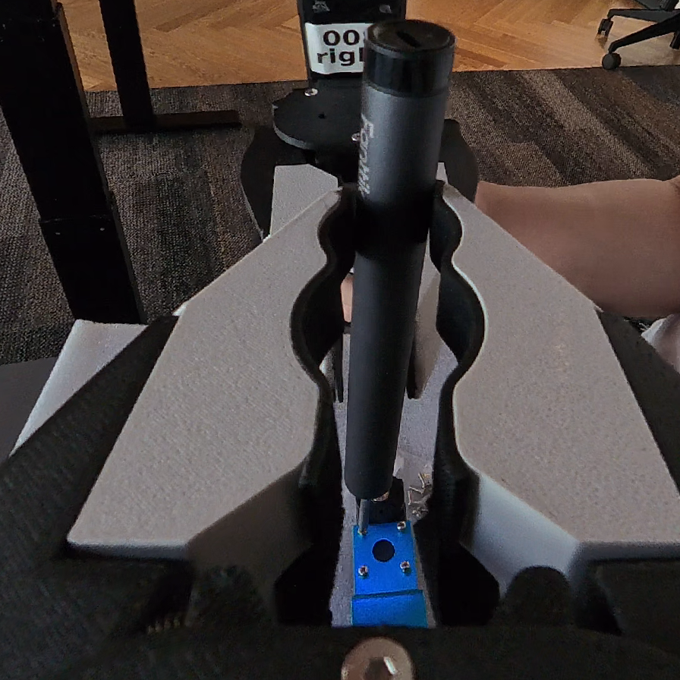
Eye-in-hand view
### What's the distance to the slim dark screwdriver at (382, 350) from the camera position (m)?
0.150 m

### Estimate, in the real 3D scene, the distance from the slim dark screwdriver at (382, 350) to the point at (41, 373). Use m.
0.264 m

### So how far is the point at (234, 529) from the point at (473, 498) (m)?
0.027 m

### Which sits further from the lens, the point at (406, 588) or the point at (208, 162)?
The point at (208, 162)

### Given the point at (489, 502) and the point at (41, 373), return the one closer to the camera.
The point at (489, 502)

